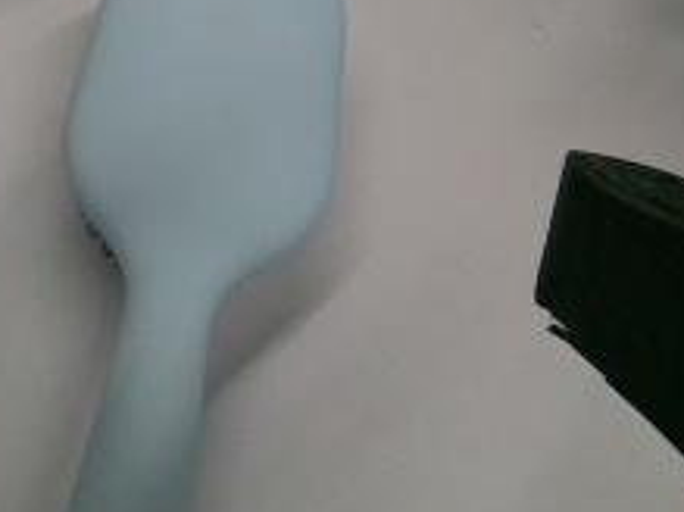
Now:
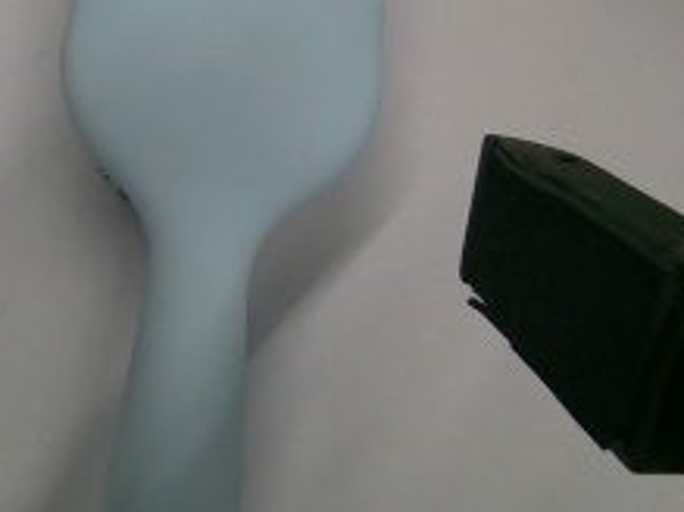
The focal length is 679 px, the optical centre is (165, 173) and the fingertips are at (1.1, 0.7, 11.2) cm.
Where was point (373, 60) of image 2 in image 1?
[328, 149]
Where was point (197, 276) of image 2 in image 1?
[167, 322]
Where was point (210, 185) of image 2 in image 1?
[184, 244]
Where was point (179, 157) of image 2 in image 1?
[160, 218]
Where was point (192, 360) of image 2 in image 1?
[156, 395]
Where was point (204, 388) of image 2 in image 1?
[165, 421]
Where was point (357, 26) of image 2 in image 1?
[316, 120]
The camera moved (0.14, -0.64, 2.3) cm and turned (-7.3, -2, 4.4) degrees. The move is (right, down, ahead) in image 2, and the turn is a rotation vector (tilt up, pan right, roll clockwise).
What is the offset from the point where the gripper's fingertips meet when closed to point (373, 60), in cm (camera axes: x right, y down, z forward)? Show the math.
Match in image 1: (328, 149)
Lens distortion: small
Corrected for the turn = (328, 149) rotated by (7.3, 2, -4.4) degrees = (350, 47)
Shift in x = 350 − 373 = -23 px
Pixels from centre = 350 − 165 = 185 px
Depth = (focal length × move right − pixels from centre × move ahead) ÷ shift = (679 × 0.14 − 185 × 2.3) ÷ (-23) = (95.06 − 425.5) ÷ (-23) = -330.44 ÷ (-23) = 14.4 cm
Right of the camera = (x − centre x) × depth ÷ focal length = (373 − 165) × 14.4 ÷ 679 = 4.4 cm
Down from the camera = (y − centre y) × depth ÷ focal length = (60 − 173) × 14.4 ÷ 679 = -2.4 cm
From the fingertips = (right, down, depth) − fingertips = (4.4, -2.4, 14.4) − (1.1, 0.7, 11.2) = (3.3, -3.1, 3.2) cm
Is that point where the fingertips would close? no
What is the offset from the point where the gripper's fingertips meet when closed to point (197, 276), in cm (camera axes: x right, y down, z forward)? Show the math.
Match in image 1: (167, 322)
Lens distortion: small
Corrected for the turn = (167, 322) rotated by (7.3, 2, -4.4) degrees = (198, 232)
Shift in y = 232 − 276 = -44 px
Pixels from centre = 232 − 173 = 59 px
Depth = (focal length × move down − pixels from centre × move ahead) ÷ shift = (679 × (-0.64) − 59 × 2.3) ÷ (-44) = (-434.56 − 135.7) ÷ (-44) = -570.26 ÷ (-44) = 13.0 cm
Right of the camera = (x − centre x) × depth ÷ focal length = (197 − 165) × 13.0 ÷ 679 = 0.6 cm
Down from the camera = (y − centre y) × depth ÷ focal length = (276 − 173) × 13.0 ÷ 679 = 2.0 cm
From the fingertips = (right, down, depth) − fingertips = (0.6, 2.0, 13.0) − (1.1, 0.7, 11.2) = (-0.5, 1.3, 1.8) cm
Is that point where the fingertips would close? no
